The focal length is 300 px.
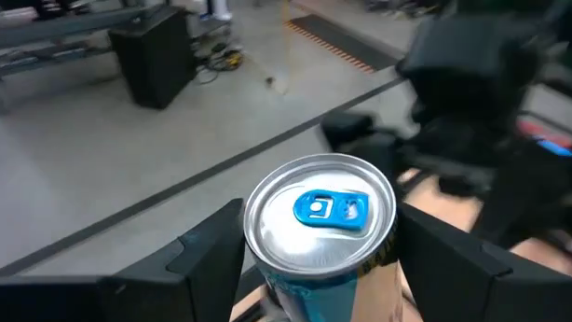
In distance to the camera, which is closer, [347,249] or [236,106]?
[347,249]

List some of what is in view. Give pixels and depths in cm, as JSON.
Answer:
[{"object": "black box", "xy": [155, 50], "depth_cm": 205.9}]

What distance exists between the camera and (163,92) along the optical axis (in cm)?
224.7

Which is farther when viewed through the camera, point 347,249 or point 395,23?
point 395,23

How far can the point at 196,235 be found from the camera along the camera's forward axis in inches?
3.00

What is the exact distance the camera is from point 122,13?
2.191 meters

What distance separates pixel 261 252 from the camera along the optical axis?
0.093m

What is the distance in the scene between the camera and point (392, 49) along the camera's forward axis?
3.178m

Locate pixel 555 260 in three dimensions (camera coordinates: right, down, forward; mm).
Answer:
(512, 189, 556)

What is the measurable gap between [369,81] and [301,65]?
659 mm

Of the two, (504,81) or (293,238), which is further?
(504,81)

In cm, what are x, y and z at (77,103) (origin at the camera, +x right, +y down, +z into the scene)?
(-159.7, -44.3, 233.0)

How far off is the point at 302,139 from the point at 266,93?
632 mm

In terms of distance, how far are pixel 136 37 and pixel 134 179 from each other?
0.889 m

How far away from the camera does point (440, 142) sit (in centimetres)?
18.3

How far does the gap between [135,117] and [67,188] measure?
70.1 cm

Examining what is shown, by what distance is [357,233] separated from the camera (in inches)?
3.56

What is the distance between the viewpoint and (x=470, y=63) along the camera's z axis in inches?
5.52
